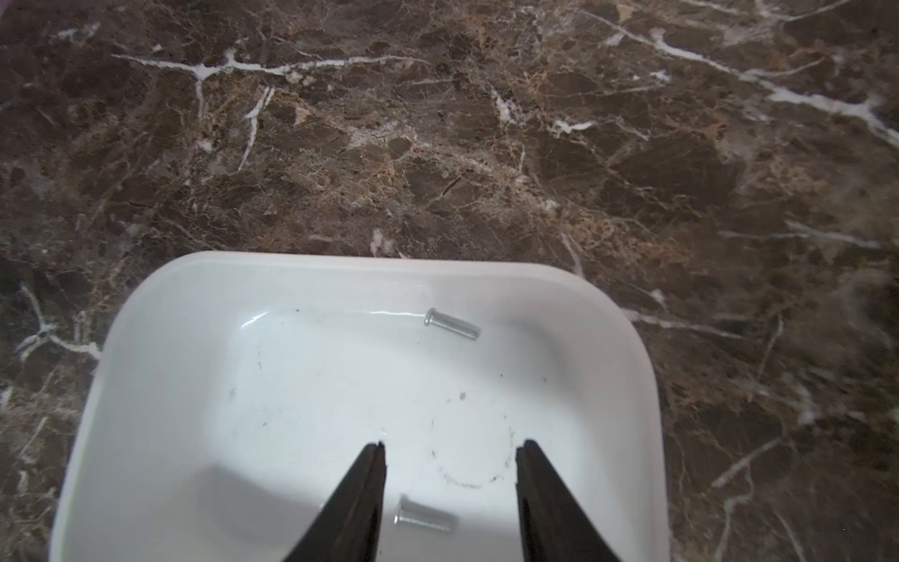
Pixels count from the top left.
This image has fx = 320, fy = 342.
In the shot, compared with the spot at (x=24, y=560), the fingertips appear higher.
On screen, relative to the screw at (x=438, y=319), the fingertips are lower.
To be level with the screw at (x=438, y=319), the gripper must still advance 106 mm.
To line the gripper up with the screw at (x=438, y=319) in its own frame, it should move 6 mm to the left and 21 mm down.
